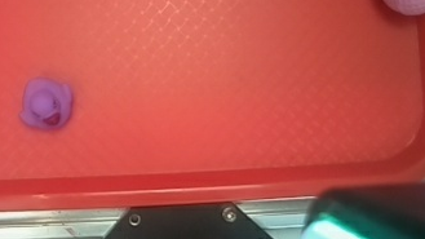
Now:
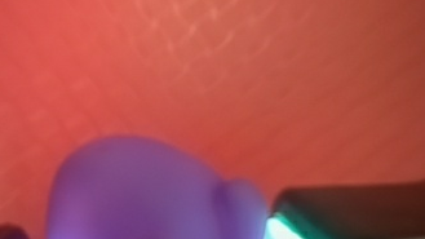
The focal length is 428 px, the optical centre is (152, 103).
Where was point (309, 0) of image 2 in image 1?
[117, 18]
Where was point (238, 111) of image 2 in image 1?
[94, 76]
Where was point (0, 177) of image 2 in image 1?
out of view
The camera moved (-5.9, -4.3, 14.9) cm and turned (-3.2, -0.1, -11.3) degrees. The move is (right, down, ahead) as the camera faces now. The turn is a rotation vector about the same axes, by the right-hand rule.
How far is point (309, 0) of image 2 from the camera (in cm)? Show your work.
Match in image 1: (117, 18)
Lens distortion: small
Without the rotation = (117, 18) rotated by (3.2, 0.1, 11.3) degrees = (137, -12)
Parallax in x = 137 - 309 = -172 px
Pixels from centre = 137 - 152 = -15 px
Depth = (focal length × move right - pixels from centre × move ahead) / parallax = (428 × (-5.9) - (-15) × 14.9) / (-172) = (-2525.2 - (-223.5)) / (-172) = -2301.7 / (-172) = 13.4 cm
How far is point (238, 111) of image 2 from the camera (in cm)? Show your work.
Match in image 1: (94, 76)
Lens distortion: small
Without the rotation = (94, 76) rotated by (3.2, 0.1, 11.3) degrees = (103, 41)
Parallax in x = 103 - 238 = -135 px
Pixels from centre = 103 - 152 = -49 px
Depth = (focal length × move right - pixels from centre × move ahead) / parallax = (428 × (-5.9) - (-49) × 14.9) / (-135) = (-2525.2 - (-730.1)) / (-135) = -1795.1 / (-135) = 13.3 cm
